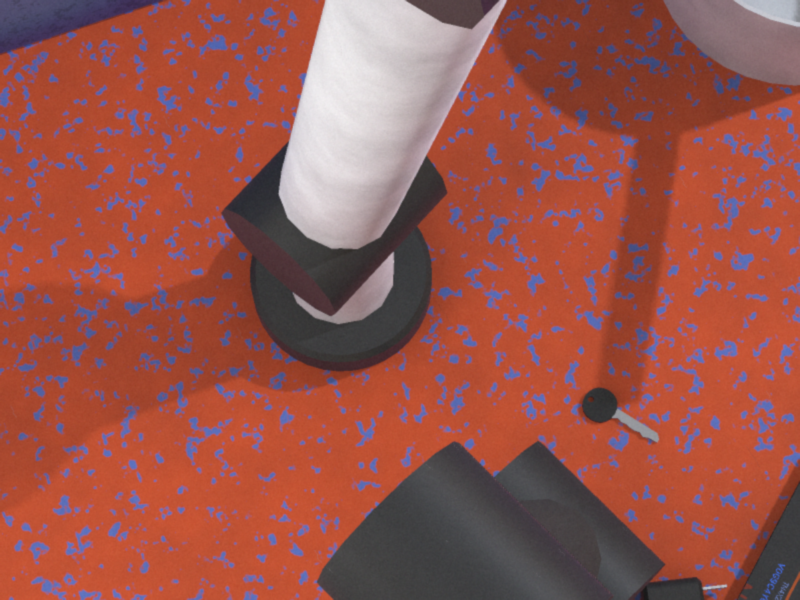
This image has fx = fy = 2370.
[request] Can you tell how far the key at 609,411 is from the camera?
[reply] 158 centimetres.
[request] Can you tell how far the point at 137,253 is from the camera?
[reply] 161 centimetres.
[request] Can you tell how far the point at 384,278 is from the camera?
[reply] 151 centimetres.
